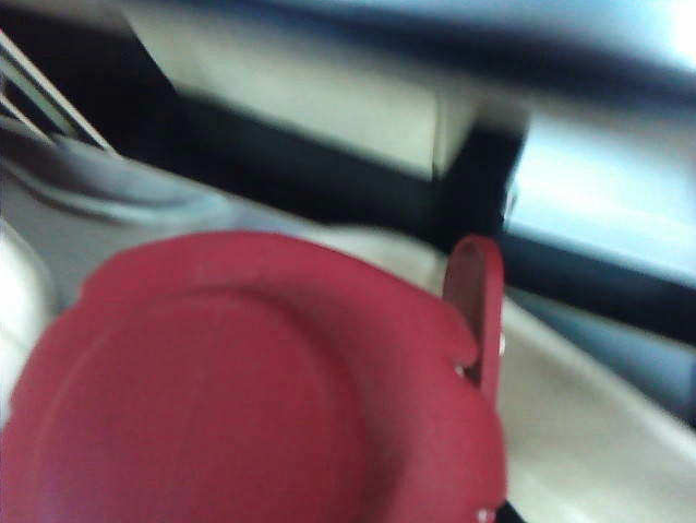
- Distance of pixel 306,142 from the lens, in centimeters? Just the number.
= 14.4
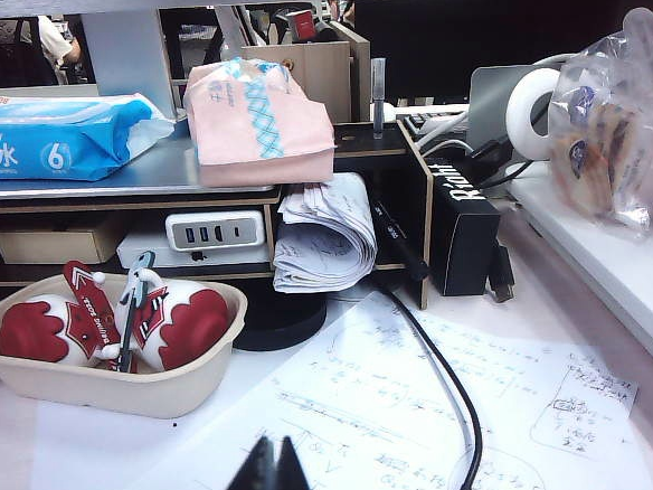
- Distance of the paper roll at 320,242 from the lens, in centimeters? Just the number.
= 40.9
